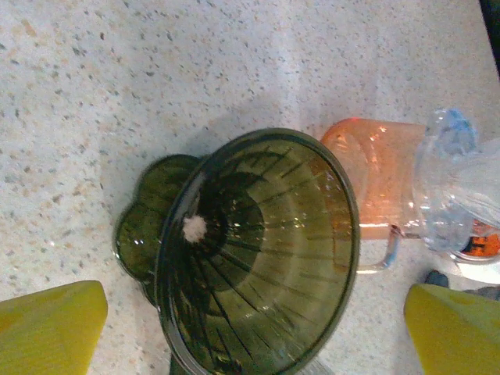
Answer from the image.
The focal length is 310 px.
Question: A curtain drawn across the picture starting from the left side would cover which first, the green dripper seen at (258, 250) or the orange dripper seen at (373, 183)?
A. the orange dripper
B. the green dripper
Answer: B

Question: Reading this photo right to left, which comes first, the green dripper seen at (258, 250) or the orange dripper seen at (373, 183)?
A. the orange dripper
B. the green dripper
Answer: A

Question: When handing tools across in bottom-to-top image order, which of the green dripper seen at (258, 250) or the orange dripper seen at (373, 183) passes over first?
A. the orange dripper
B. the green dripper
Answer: B

